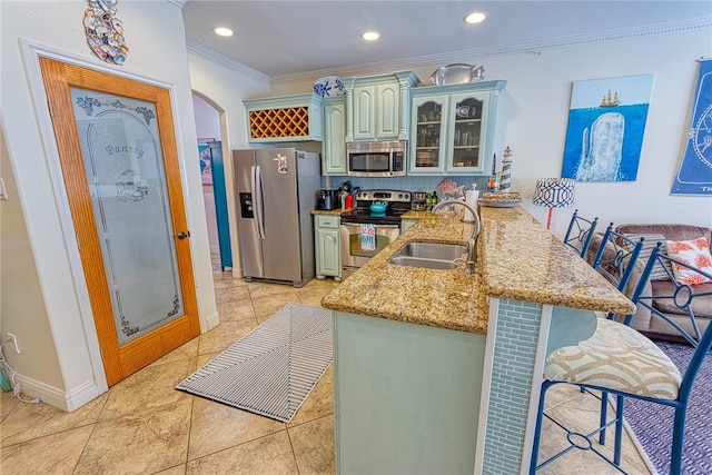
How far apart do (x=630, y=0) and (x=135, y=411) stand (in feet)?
14.7

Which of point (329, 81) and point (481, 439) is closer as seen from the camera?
point (481, 439)

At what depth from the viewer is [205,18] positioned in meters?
2.57

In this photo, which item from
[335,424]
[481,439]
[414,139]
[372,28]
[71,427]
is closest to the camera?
[481,439]

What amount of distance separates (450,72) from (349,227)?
2.04m

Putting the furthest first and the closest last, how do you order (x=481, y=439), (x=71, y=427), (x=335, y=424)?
(x=71, y=427), (x=335, y=424), (x=481, y=439)

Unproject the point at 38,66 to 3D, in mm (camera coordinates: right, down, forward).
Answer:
(-1642, -886, 1598)

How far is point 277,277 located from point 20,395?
7.47 feet

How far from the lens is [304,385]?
2.07 metres

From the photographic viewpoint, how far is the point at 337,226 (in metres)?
3.78

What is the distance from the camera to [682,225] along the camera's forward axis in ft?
9.75

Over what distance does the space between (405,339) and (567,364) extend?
1.77ft

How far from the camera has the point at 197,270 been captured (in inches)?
103

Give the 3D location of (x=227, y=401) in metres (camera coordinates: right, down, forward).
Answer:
(-0.81, 1.03, 1.94)

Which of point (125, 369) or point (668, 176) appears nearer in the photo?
point (125, 369)

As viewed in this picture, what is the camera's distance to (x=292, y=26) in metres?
2.70

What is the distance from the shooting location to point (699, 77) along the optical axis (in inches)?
110

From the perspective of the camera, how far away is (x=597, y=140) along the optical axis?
3.13 meters

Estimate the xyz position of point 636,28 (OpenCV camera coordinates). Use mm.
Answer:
(2599, -1935, 2859)

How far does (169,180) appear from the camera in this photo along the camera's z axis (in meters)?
2.35

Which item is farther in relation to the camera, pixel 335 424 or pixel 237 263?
pixel 237 263

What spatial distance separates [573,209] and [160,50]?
4071 millimetres

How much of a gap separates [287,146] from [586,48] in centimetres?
347
